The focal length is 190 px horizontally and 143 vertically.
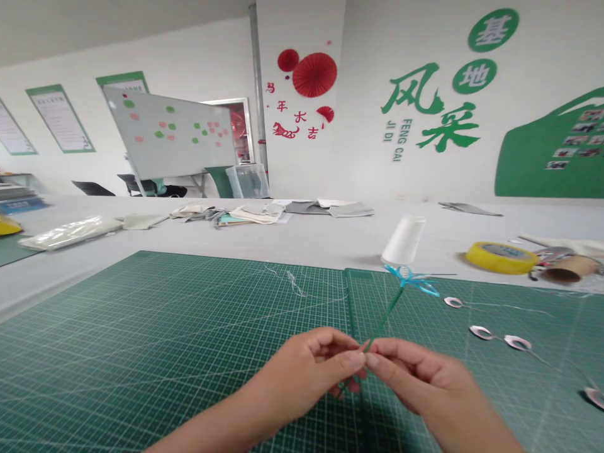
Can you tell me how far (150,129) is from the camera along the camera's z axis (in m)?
1.753

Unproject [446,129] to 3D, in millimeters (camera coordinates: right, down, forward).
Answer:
(1787, -1599, 2669)

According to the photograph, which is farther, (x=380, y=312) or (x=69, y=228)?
(x=69, y=228)

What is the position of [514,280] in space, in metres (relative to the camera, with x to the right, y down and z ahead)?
(0.480, 0.161, 0.509)

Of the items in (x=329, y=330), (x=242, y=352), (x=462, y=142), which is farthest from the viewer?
(x=462, y=142)

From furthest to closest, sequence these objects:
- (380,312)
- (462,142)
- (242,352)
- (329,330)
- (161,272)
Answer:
(462,142) > (161,272) > (380,312) > (242,352) > (329,330)

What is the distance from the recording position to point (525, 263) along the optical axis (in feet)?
1.766

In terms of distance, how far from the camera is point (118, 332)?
30.0cm

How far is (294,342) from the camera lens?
205 millimetres

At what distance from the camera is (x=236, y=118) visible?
2810mm

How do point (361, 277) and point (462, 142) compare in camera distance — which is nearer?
point (361, 277)

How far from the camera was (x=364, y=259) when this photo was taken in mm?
556

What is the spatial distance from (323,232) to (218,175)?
88.23 inches

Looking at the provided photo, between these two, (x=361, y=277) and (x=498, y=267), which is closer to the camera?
(x=361, y=277)

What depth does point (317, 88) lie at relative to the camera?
6.911 ft

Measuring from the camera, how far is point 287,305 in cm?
37.5

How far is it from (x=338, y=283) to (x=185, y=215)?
802 mm

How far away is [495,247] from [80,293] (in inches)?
41.13

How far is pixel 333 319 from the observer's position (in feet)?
1.142

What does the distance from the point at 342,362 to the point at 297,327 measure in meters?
0.157

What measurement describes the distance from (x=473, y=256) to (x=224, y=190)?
258.7cm

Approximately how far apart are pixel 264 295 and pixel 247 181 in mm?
2678

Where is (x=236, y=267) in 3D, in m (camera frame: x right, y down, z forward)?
(-0.171, 0.140, 0.488)
